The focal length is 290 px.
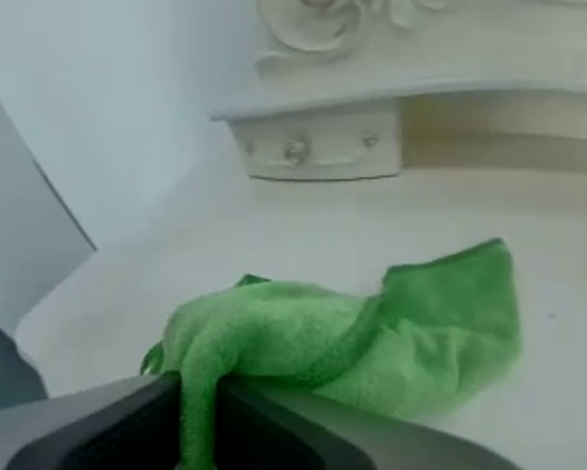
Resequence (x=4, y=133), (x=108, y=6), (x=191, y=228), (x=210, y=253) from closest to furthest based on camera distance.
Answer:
(x=210, y=253)
(x=191, y=228)
(x=108, y=6)
(x=4, y=133)

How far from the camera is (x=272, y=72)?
0.36m

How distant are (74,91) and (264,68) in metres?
0.55

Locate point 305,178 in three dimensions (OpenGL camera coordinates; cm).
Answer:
(1.3, 5.8, -30.4)

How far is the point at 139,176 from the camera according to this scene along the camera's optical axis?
65.8 centimetres

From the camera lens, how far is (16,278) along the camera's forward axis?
85.1 cm

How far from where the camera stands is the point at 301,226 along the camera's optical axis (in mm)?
256

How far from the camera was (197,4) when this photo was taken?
1.130ft

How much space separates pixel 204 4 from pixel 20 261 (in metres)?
1.23

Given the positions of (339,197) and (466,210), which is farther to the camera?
(339,197)

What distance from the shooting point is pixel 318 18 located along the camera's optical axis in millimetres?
293

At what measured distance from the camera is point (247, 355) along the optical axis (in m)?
0.10

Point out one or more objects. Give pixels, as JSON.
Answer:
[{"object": "cloth", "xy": [397, 326]}]

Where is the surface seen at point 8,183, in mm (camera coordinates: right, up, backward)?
(-1113, 209, -788)

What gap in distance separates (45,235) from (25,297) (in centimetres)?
29.6

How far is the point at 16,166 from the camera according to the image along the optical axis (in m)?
0.80

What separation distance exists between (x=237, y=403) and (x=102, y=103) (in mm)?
706

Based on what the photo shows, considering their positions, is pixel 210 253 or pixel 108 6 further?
pixel 108 6
